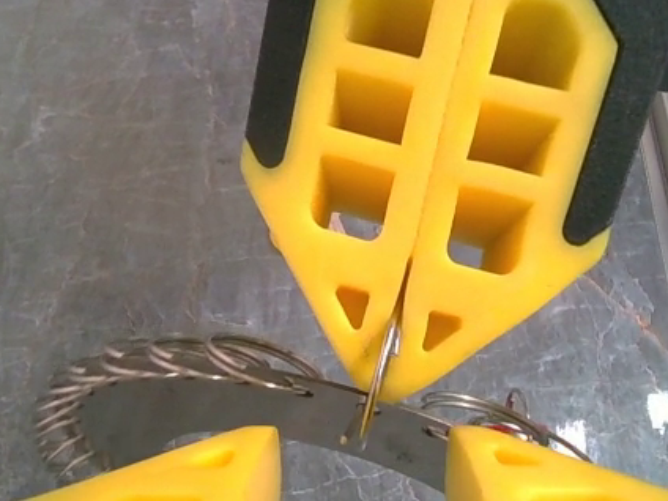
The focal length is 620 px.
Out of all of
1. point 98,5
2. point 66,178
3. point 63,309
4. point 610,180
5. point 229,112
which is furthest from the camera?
point 98,5

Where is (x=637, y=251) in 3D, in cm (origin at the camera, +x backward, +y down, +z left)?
(-30.7, 0.0, -15.3)

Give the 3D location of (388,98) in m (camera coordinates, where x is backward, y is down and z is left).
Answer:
(-0.083, -0.021, -0.007)

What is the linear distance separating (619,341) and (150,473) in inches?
9.85

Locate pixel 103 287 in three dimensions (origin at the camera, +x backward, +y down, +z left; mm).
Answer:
(-275, 16, 101)

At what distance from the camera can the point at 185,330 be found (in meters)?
0.27

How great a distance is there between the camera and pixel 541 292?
82 mm

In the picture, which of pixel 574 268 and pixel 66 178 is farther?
pixel 66 178

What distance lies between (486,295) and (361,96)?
0.104 ft

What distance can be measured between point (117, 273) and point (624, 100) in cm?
24.5

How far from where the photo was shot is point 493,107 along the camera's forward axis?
7.9cm

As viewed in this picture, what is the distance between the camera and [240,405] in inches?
4.86

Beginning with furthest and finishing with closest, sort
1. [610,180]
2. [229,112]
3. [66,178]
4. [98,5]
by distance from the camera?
1. [98,5]
2. [229,112]
3. [66,178]
4. [610,180]

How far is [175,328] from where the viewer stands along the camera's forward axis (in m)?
0.27

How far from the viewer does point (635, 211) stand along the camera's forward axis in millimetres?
323

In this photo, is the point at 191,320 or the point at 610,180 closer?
the point at 610,180

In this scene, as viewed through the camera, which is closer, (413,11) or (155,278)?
(413,11)

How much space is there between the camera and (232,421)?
12.6 centimetres

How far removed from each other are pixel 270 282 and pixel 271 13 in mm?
208

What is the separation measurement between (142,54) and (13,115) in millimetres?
83

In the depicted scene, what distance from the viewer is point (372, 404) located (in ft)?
0.30

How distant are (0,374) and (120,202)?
9.5 centimetres

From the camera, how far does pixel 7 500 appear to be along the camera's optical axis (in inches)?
8.74
